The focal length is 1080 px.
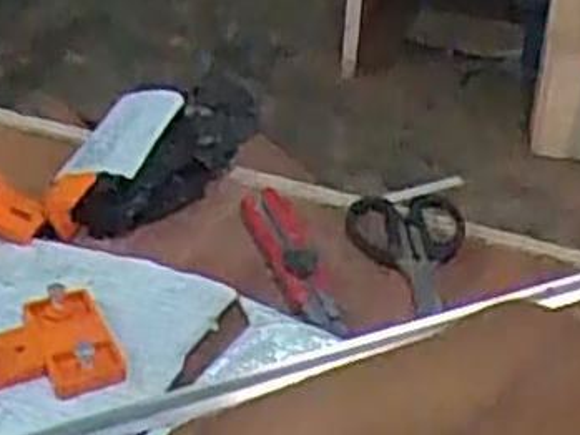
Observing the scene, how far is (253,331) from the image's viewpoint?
2.035ft

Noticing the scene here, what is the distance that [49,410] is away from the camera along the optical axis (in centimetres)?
57.4

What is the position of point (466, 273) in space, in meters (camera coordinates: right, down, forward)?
(0.115, 0.036, 0.701)

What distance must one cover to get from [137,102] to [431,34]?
198.2 cm

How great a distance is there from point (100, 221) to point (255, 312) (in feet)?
0.465

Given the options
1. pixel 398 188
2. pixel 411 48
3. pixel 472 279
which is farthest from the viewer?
pixel 411 48

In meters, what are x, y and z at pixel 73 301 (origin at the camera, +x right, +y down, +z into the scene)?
(-0.124, 0.048, 0.636)

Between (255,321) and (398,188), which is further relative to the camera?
(398,188)

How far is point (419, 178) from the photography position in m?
2.553

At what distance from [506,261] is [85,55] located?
2184 mm

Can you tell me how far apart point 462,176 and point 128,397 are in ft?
6.545

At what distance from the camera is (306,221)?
723mm

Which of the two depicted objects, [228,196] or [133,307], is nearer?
[133,307]

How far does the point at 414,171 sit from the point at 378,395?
242.9 cm

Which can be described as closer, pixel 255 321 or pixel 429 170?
pixel 255 321

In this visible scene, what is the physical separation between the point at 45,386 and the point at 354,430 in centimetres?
47.9

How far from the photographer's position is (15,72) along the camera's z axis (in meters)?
2.734

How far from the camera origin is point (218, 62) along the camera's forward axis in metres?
2.763

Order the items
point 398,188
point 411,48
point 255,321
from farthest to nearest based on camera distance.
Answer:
point 411,48, point 398,188, point 255,321

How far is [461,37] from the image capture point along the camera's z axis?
2.752 m

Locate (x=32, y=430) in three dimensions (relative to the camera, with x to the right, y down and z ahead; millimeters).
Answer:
(-130, 108, 561)

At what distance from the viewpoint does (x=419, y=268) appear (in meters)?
0.699

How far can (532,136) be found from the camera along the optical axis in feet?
8.838
